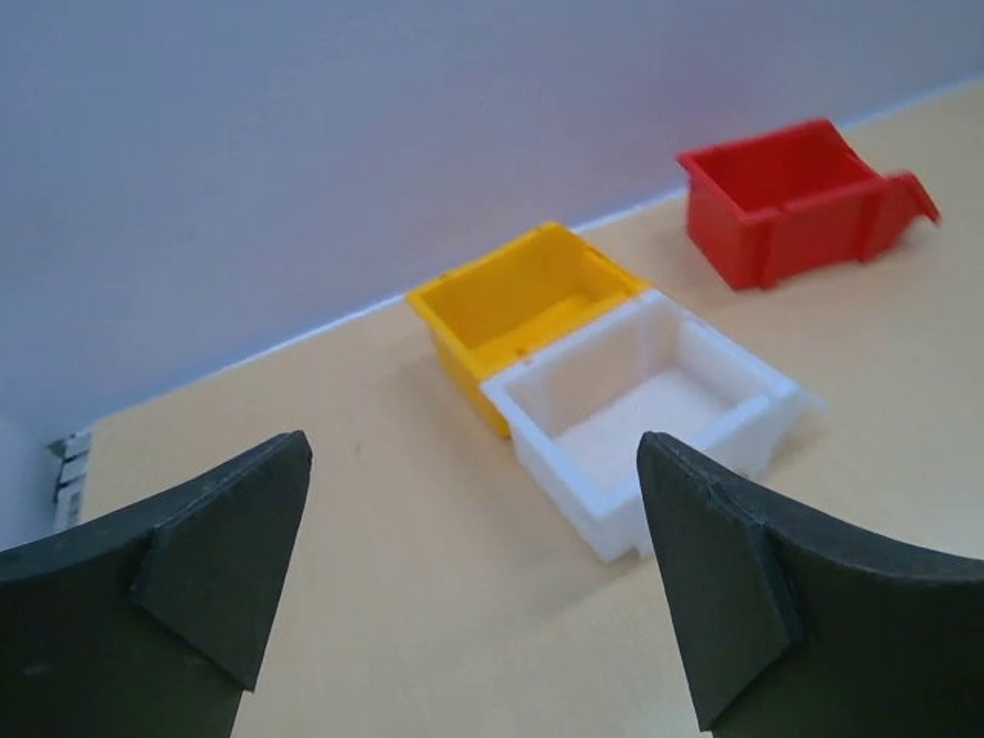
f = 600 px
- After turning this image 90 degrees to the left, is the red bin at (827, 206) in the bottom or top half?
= top
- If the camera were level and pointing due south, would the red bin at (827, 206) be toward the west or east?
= west
